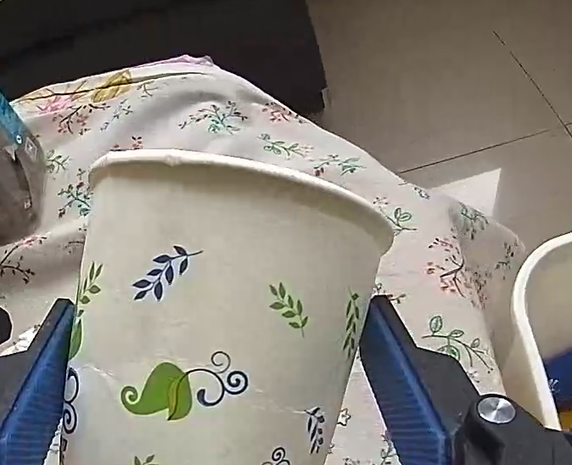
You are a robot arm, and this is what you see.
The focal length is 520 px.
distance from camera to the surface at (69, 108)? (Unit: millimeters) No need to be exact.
435 mm
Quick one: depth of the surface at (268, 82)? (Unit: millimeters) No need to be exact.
686 mm
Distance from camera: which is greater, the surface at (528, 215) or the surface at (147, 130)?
the surface at (528, 215)
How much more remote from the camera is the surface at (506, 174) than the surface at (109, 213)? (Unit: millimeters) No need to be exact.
526 mm
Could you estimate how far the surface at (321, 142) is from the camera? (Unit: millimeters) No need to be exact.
399 mm
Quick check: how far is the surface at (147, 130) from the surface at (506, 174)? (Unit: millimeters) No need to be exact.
455 mm
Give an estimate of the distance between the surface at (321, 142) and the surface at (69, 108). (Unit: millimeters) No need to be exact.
229 mm
